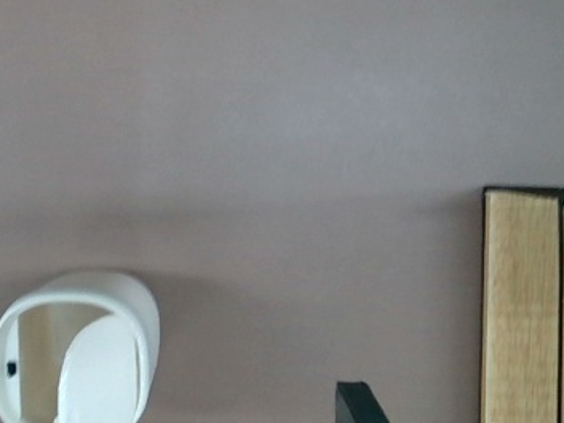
**Should the end effector go left or right so it's aligned with the lid? Tell me briefly.**
From what I can see, left.

**I want to know how far the lid is from the camera. Answer in centimeters. Tell me briefly.**
Somewhere near 45.2 cm.

**Up or down relative to the camera picture to get the arm pointing at the lid? Answer in a sentence.**
Nudge it down.

